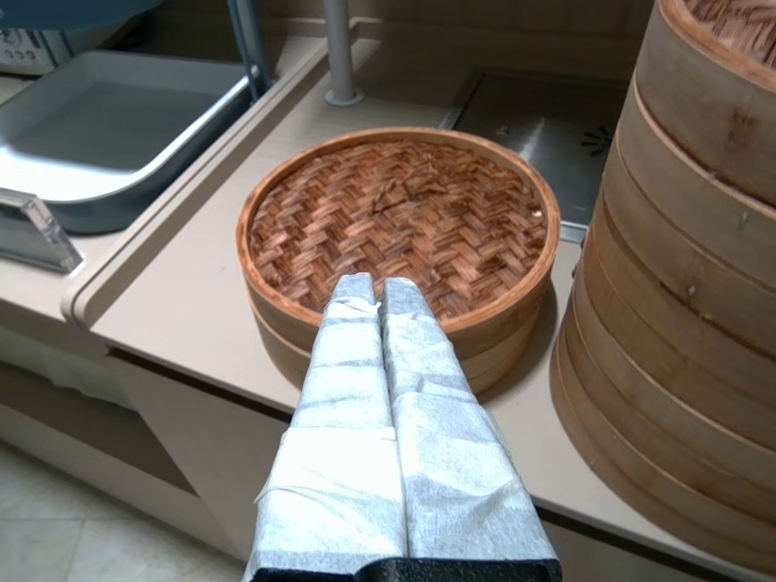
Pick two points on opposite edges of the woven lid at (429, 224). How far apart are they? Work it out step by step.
Physical size ≈ 26.6 cm
Opposite edges: (248, 214), (550, 232)
Size in pixels = √((550 - 248)² + (232 - 214)²) = 303 px
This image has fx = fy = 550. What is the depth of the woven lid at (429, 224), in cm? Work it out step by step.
Distance from the camera = focal length · physical size / size in pixels = 550 · 26.6 / 303 = 48.3 cm
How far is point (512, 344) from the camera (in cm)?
43.4
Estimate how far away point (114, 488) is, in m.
1.363
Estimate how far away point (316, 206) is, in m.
0.494
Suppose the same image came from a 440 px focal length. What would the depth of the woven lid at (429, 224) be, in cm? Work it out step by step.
Distance from the camera = focal length · physical size / size in pixels = 440 · 26.6 / 303 = 38.6 cm
